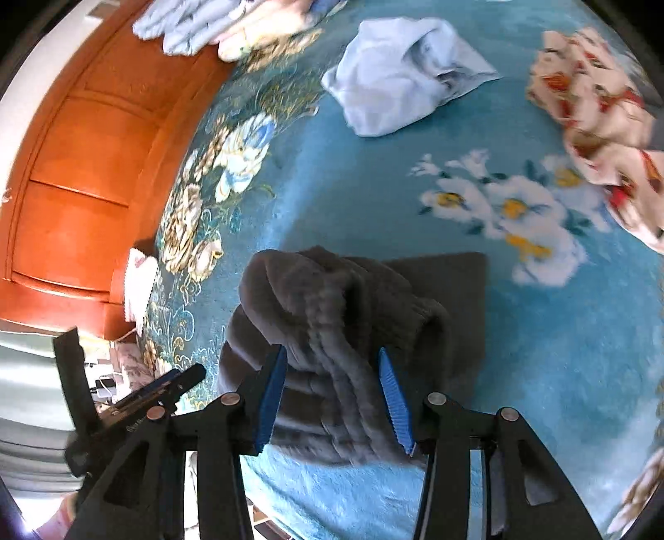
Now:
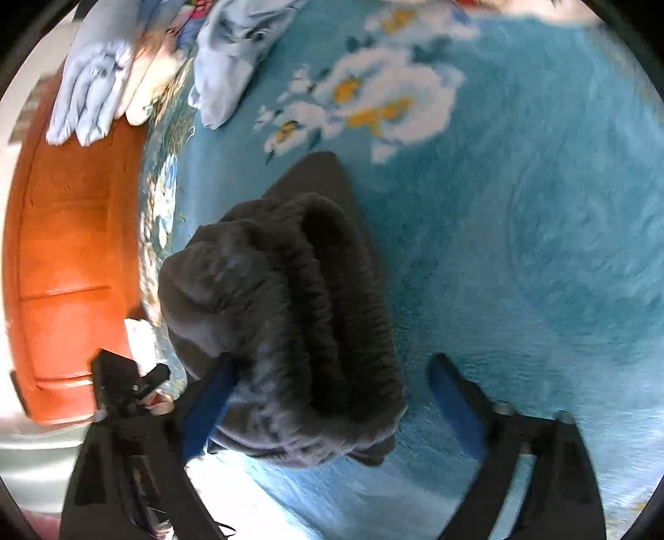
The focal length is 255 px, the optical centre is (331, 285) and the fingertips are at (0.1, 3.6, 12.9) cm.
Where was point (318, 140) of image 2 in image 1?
[478, 231]
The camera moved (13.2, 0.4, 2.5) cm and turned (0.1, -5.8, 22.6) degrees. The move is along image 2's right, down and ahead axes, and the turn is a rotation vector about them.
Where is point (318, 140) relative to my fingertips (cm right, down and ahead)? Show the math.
In image 1: (478, 231)
Lens distortion: too large to triangulate
Depth ≈ 16.1 cm
Right of the camera ≈ -1.0 cm
Down from the camera ≈ -10.4 cm
Offset = (right, down, depth) − fingertips = (-1.0, -10.4, 16.1) − (0.1, 3.6, 12.9) = (-1.1, -14.0, 3.2) cm
Between the fingers? no
